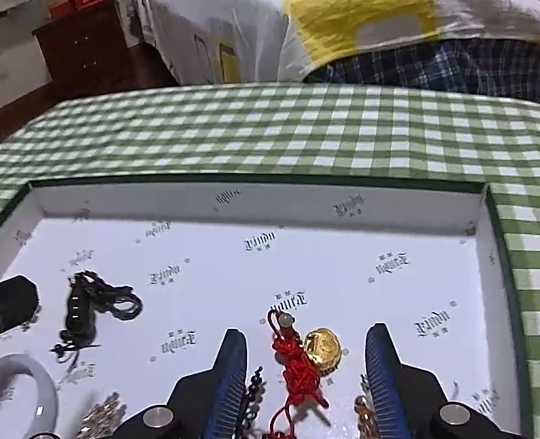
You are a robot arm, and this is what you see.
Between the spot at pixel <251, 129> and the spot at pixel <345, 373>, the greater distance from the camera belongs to the spot at pixel <251, 129>.
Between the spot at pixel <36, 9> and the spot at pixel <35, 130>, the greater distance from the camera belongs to the spot at pixel <36, 9>.
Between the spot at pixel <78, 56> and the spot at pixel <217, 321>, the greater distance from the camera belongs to the spot at pixel <78, 56>.
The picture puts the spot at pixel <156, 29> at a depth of 140.3 cm.
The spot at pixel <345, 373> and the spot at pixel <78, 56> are 215.2 cm apart.
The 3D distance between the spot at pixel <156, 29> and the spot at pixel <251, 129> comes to 129.2 cm.
